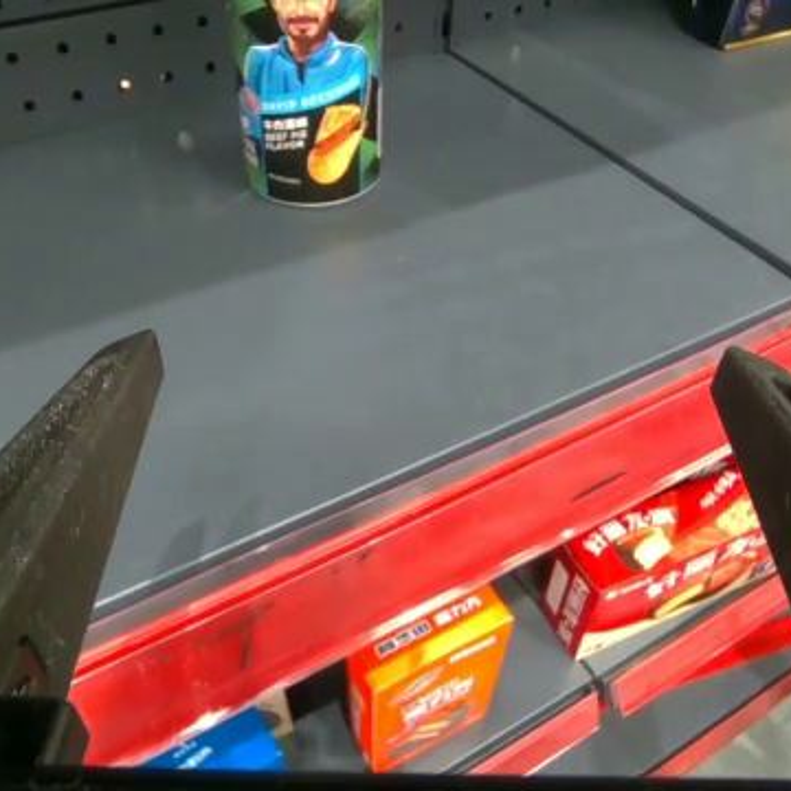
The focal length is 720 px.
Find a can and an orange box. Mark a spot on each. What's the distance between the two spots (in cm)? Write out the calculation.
Can: pixel (304, 40), depth: about 29.7 cm
Orange box: pixel (427, 671), depth: about 41.7 cm
Gap in the image plane: about 31.2 cm
Depth gap = 41.7 - 29.7 = 12.0 cm
Distance = sqrt(gap in the image plane^2 + depth gap^2) = sqrt(31.2^2 + 12.0^2) = 33.4 cm
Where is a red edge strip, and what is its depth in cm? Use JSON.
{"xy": [563, 732], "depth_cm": 55.8}
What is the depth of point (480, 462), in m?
0.243
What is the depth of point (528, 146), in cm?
38.3
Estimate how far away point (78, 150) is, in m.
0.376
